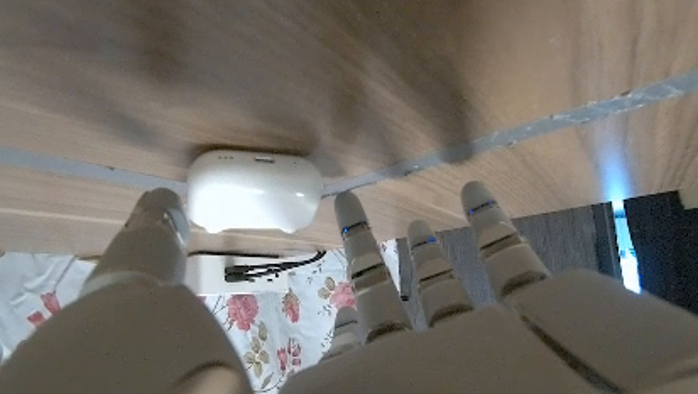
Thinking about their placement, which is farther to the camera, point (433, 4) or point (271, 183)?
point (271, 183)

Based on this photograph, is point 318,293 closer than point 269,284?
No

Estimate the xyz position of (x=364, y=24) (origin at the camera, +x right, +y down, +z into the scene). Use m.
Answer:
(0.004, -0.038, 0.097)

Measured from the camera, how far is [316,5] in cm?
9.0

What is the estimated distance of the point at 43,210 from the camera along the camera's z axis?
22.0cm

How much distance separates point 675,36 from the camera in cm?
11.5

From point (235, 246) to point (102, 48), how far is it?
0.33 m

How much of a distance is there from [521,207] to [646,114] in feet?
0.53

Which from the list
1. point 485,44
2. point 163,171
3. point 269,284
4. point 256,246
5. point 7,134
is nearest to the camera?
point 485,44

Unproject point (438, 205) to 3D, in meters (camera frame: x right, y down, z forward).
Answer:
(0.068, 0.007, 0.291)

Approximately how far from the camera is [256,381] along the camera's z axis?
1.650ft

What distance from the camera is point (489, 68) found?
0.12 metres

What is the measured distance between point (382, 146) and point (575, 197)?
206mm

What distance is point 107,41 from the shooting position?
0.09 metres

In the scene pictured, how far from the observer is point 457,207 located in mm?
302

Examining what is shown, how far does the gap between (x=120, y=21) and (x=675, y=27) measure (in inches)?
5.62

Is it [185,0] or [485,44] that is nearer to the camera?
[185,0]

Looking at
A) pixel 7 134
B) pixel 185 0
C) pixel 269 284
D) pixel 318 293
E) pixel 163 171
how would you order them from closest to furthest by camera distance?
pixel 185 0, pixel 7 134, pixel 163 171, pixel 269 284, pixel 318 293

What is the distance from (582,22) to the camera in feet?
0.34

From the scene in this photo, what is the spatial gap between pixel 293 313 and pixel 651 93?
53.9 centimetres

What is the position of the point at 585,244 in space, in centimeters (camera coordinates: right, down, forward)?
(82.8, 15.9, 134.1)

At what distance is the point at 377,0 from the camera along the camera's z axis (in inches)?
3.58
